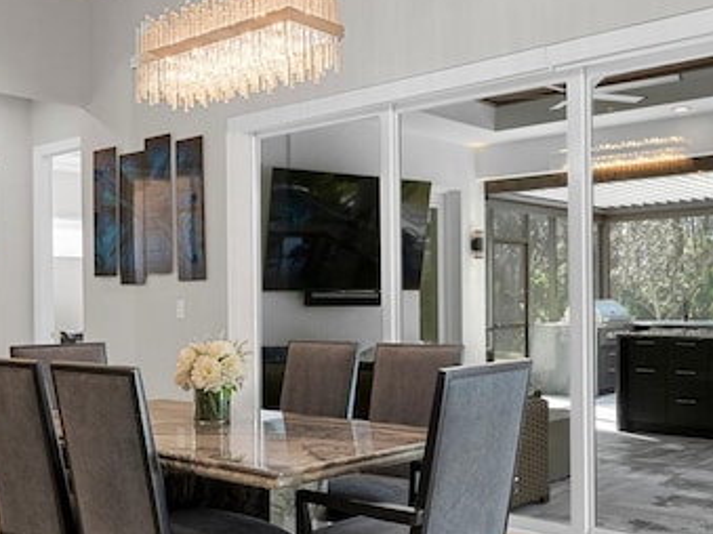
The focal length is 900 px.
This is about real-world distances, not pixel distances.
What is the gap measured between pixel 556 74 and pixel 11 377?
271 cm

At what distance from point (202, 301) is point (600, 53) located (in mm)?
2844

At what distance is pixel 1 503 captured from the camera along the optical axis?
9.46ft

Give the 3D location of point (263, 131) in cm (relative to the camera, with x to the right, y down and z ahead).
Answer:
(-56, -82, 547)

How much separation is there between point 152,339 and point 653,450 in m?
3.31

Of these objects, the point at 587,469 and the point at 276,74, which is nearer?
the point at 276,74

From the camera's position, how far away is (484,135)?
4.49 m

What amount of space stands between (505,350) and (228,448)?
6.70ft

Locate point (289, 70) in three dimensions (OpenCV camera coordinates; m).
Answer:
(-0.24, -0.68, 3.16)

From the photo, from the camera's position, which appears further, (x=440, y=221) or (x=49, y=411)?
(x=440, y=221)

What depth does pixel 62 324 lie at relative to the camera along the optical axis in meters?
8.17

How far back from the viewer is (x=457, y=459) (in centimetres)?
228

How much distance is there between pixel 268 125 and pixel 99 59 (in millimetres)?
1771

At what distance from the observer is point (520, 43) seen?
4.15m

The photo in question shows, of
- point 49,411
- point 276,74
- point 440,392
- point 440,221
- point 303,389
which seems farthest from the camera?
point 440,221

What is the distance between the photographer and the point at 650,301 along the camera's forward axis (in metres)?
4.03

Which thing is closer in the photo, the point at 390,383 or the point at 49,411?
the point at 49,411

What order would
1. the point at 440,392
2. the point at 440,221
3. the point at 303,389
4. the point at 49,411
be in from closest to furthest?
the point at 440,392 → the point at 49,411 → the point at 303,389 → the point at 440,221

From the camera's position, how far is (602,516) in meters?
4.02

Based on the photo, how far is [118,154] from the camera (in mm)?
6241

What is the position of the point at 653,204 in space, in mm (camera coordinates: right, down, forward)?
(1293, -267, 4028)

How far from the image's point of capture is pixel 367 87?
4.77 m

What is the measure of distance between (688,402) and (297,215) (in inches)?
95.0
